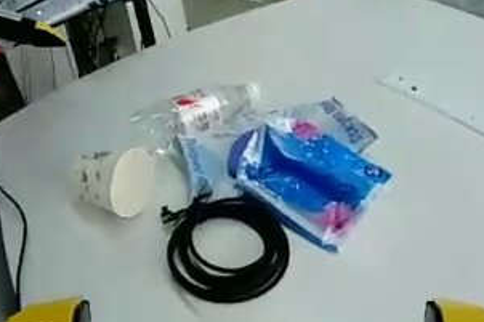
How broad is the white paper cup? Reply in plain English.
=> Roughly 5.9 centimeters.
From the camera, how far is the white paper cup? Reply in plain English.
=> It's roughly 30.5 centimeters from the lens.
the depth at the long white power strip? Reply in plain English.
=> Maybe 41.2 centimeters.
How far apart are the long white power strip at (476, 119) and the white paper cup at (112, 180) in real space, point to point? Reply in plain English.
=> 48.1 centimeters or so.
